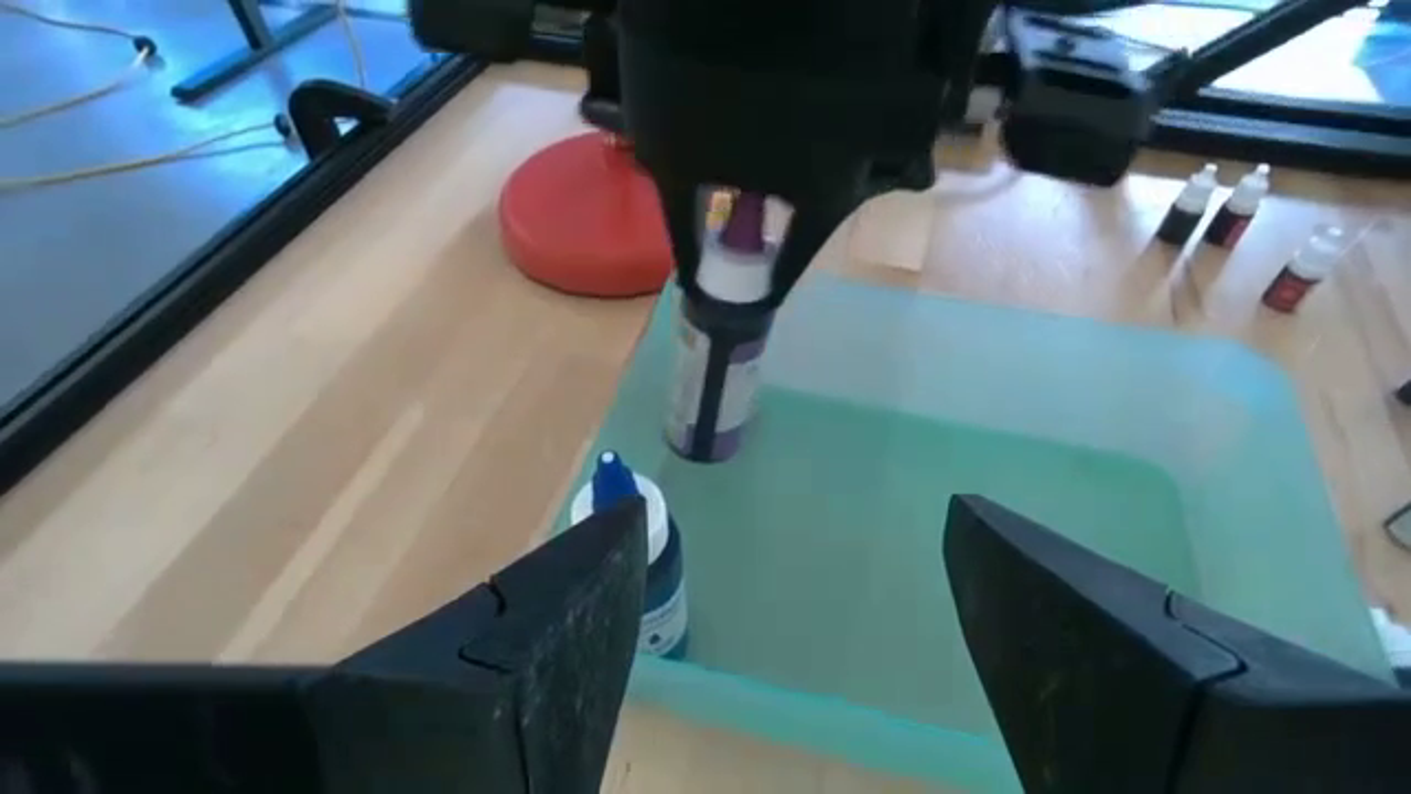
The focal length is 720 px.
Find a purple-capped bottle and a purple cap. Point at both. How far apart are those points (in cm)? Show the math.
Purple-capped bottle: at (728, 320), depth ≈ 24.2 cm
Purple cap: at (741, 234), depth ≈ 22.5 cm
Difference across the image ≈ 2.5 cm
Depth difference = 24.2 − 22.5 = 1.7 cm
Distance = √(difference across the image² + depth difference²) = √(2.5² + 1.7²) = 3.0 cm
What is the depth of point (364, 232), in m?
0.450
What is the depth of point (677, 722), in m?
0.258
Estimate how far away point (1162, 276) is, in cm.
42.2
